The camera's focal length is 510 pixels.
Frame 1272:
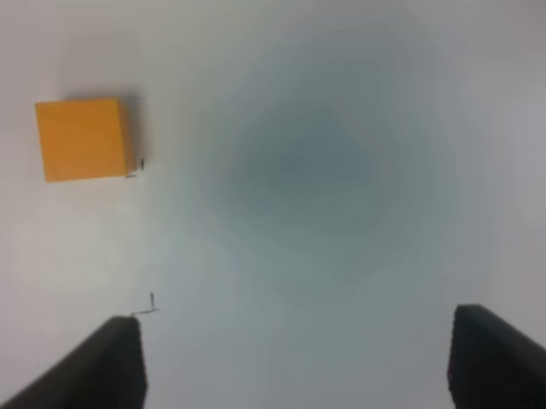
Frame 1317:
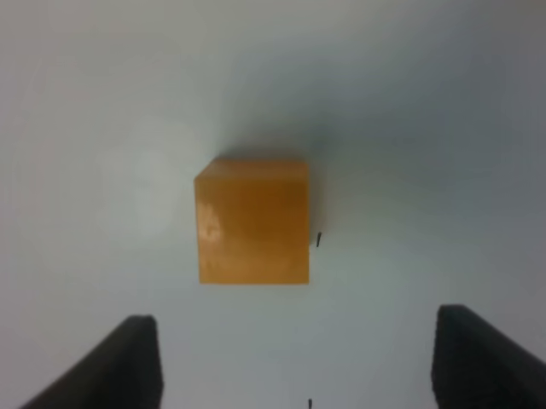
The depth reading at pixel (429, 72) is 7.8 inches.
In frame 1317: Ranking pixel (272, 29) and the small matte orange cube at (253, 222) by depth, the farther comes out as pixel (272, 29).
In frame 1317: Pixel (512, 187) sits 8.0 inches from the camera.
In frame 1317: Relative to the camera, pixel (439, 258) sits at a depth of 8.4 inches.
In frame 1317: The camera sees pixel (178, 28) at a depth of 7.9 inches.
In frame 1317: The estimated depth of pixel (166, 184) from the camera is 8.5 inches.
